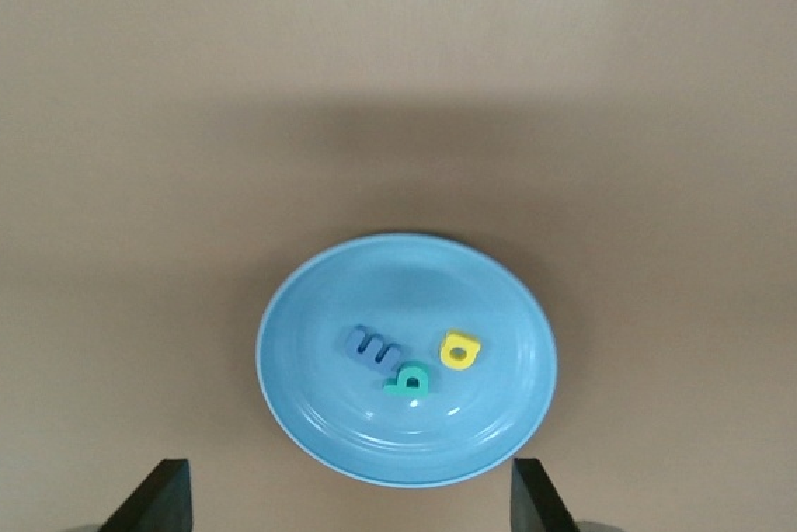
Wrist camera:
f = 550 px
What's the planar correction from the current tool axis to the blue plate at (406, 287), in centimeters? Round it.

2 right and 3 up

From the tips of the fingers, how far forward along the approach axis is the blue plate at (406, 287), in centimeters? Round it. Just the number.

20

